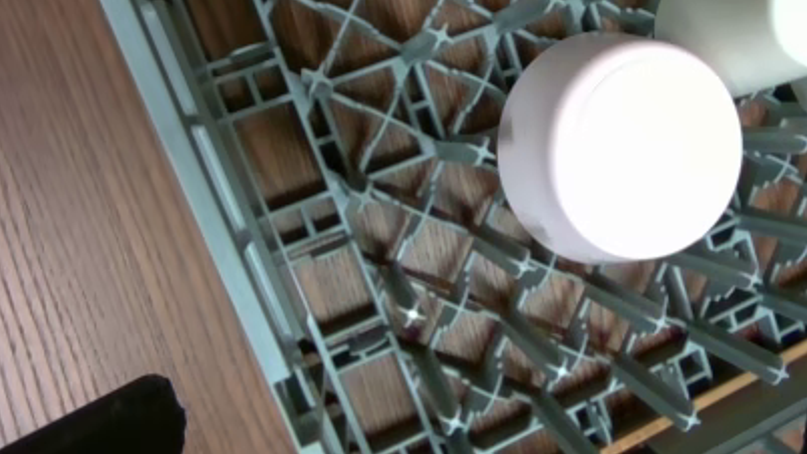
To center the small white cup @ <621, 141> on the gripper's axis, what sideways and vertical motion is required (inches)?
2.2 inches to the right, then 1.5 inches down

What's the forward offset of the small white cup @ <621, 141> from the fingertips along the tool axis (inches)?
7.8 inches

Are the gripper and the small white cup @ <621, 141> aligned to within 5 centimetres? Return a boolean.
false

